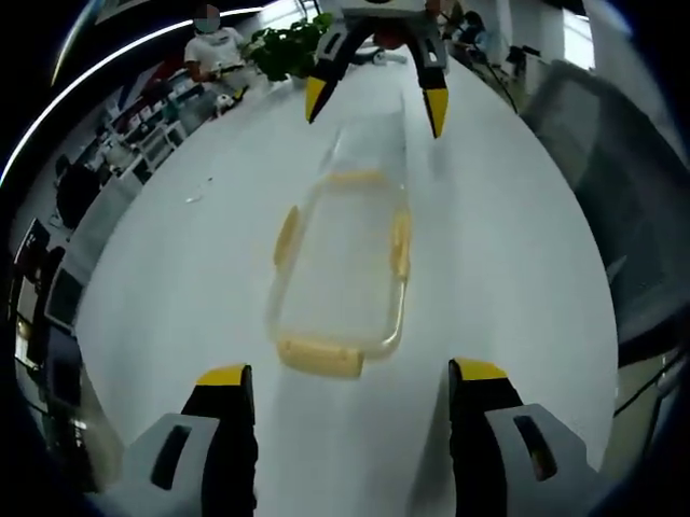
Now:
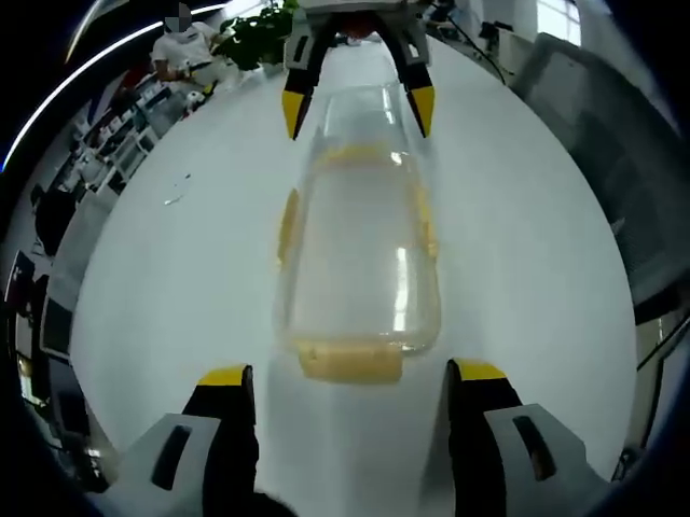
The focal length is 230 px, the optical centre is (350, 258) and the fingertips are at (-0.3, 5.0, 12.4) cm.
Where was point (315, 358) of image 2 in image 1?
[289, 348]
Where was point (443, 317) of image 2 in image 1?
[405, 328]
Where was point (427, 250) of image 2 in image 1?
[397, 270]
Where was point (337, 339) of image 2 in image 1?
[312, 336]
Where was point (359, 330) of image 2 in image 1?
[331, 331]
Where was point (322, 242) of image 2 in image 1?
[317, 254]
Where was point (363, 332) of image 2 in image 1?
[334, 333]
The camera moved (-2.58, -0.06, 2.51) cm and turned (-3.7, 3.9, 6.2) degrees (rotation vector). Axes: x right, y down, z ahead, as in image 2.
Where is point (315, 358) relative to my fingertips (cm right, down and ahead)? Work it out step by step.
In image 1: (289, 348)
Lens distortion: too large to triangulate
Depth ≈ 13.2 cm
Right of the camera ≈ -2.2 cm
Down from the camera ≈ 6.2 cm
Offset = (right, down, depth) − fingertips = (-2.2, 6.2, 13.2) − (-0.3, 5.0, 12.4) = (-1.9, 1.2, 0.8) cm
Between the fingers? maybe
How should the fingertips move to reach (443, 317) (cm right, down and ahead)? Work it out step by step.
In image 1: (405, 328)
Lens distortion: too large to triangulate
Depth ≈ 13.4 cm
Right of the camera ≈ 5.9 cm
Down from the camera ≈ 3.7 cm
Offset = (right, down, depth) − fingertips = (5.9, 3.7, 13.4) − (-0.3, 5.0, 12.4) = (6.2, -1.3, 1.0) cm
Between the fingers? no
